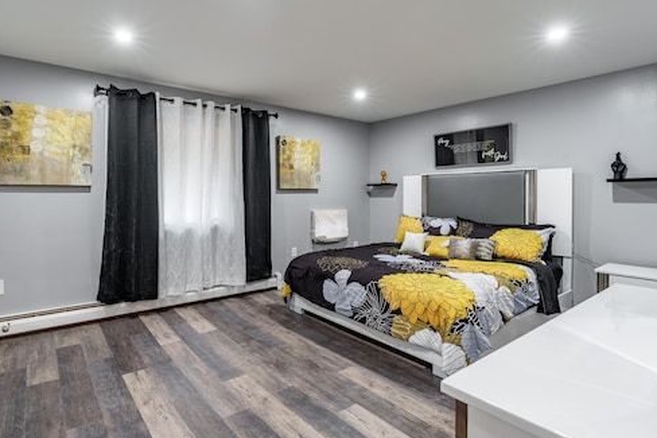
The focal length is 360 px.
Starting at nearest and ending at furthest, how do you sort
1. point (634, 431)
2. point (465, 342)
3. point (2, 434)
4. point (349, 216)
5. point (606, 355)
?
1. point (634, 431)
2. point (606, 355)
3. point (2, 434)
4. point (465, 342)
5. point (349, 216)

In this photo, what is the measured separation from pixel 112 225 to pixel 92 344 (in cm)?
106

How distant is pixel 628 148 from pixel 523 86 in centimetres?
111

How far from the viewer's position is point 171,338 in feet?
9.77

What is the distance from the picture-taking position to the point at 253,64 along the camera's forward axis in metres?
3.12

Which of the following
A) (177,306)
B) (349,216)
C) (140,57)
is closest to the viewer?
(140,57)

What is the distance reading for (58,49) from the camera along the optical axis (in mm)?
2654

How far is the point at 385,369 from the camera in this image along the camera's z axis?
261 centimetres

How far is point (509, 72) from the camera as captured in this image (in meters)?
3.55

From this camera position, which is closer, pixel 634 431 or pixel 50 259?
pixel 634 431

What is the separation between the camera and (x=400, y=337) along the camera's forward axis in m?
2.67

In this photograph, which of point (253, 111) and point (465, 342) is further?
point (253, 111)

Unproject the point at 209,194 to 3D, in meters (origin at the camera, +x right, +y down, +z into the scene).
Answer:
(-1.36, -0.28, 3.96)

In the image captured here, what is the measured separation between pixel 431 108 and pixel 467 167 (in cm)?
96

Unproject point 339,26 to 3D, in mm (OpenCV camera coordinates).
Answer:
(69, -1356, 2491)

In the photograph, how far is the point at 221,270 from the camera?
13.4ft

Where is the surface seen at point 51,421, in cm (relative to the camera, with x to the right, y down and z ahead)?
(-150, 109, 187)

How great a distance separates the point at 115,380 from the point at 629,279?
13.3 feet

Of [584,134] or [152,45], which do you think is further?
[584,134]

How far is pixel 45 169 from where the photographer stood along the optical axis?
115 inches

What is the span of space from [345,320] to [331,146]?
2831mm

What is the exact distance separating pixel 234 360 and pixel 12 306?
6.71 ft

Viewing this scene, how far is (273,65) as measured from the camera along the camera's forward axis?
125 inches
